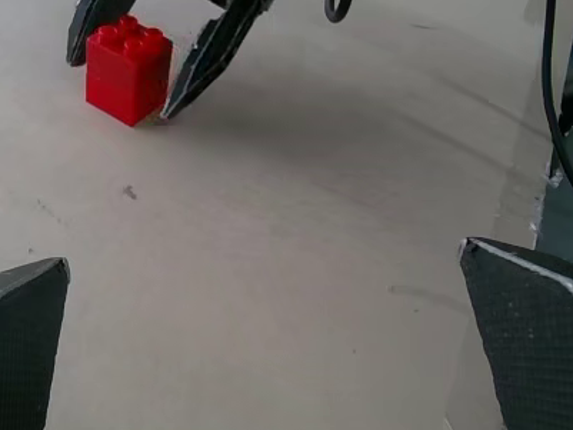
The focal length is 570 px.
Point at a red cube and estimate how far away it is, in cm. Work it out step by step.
Location: (130, 55)
Endpoints: (121, 121), (133, 17)
Span in the image = sqrt((133 - 121)^2 + (121 - 17)^2) = 105 px
True span: about 5.0 cm
Distance from the camera = focal length * true span / span in the image = 570 * 5.0 / 105 = 27.1 cm
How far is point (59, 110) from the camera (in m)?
0.289
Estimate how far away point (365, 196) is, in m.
0.281
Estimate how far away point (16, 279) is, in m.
0.084
